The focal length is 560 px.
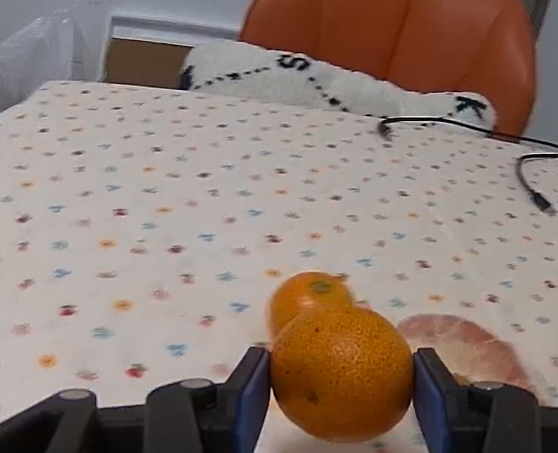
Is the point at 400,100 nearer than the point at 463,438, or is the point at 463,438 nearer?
the point at 463,438

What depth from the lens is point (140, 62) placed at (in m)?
1.559

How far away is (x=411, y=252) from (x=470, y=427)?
0.234m

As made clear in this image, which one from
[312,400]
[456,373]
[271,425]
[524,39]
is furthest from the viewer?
[524,39]

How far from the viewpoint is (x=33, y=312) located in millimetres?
229

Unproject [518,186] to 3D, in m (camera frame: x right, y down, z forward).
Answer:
(0.207, -0.035, 0.450)

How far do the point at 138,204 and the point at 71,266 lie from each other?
0.232ft

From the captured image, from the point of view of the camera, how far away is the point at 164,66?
156.8cm

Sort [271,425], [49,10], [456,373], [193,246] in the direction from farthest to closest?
1. [49,10]
2. [193,246]
3. [456,373]
4. [271,425]

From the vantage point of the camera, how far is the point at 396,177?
417 millimetres

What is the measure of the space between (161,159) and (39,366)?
19.5 cm

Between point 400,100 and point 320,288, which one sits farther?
point 400,100

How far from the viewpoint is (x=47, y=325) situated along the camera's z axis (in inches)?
8.89

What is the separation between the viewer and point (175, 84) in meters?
1.594

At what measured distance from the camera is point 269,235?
1.041 feet

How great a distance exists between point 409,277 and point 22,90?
1.405 m

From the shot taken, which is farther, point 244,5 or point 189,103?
point 244,5

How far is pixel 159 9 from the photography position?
1578mm

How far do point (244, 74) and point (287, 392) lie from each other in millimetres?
700

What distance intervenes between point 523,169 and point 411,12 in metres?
0.481

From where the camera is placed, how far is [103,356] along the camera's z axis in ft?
0.716

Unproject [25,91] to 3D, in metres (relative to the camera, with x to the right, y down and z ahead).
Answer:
(-0.710, -0.370, 1.395)

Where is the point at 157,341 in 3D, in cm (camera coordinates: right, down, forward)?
(-5.3, 4.9, 23.2)
